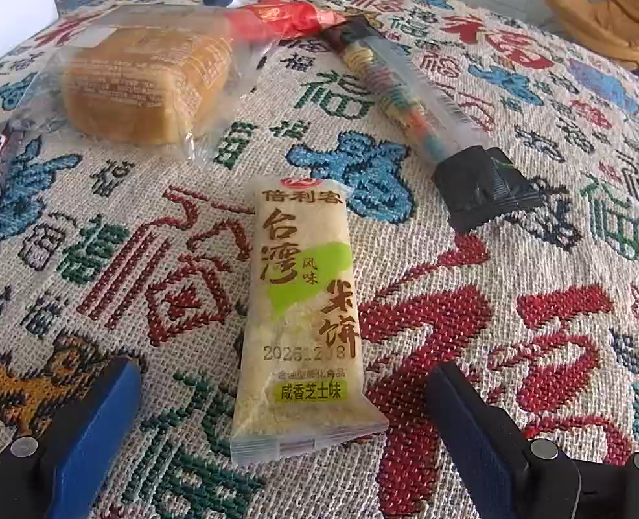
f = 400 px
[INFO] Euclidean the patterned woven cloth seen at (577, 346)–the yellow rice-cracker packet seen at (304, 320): 10.8 cm
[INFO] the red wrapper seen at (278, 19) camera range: 24.0 cm
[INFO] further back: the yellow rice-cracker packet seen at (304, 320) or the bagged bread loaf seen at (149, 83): The bagged bread loaf
